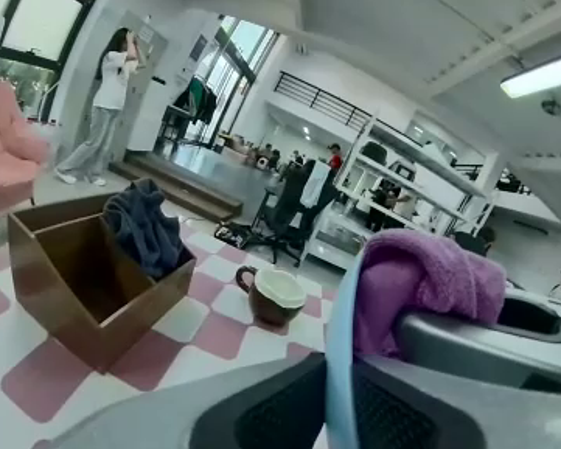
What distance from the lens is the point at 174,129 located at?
399.9 cm

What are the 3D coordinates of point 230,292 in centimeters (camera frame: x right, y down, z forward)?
(-9.5, 12.6, 43.6)

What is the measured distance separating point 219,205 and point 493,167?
3.870m

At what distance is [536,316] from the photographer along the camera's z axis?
0.079m

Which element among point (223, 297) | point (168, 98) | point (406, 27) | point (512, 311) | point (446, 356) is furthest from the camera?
point (168, 98)

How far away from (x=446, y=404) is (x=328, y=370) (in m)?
0.056

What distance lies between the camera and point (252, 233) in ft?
8.642

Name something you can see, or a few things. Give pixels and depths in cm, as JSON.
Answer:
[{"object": "cloth", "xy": [426, 286], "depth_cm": 9.0}]

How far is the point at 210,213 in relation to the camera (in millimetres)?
2752

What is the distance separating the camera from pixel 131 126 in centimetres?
284.7

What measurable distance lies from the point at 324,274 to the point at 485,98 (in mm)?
2898

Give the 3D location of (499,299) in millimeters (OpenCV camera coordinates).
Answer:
(104, 36, 79)

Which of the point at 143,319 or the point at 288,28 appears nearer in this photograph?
the point at 143,319

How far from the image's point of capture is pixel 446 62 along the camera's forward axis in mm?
1922

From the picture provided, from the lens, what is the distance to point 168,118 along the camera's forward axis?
3.727 meters

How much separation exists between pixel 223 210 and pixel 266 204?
0.752 meters

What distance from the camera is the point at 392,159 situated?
2.681m

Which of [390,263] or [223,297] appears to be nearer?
[390,263]
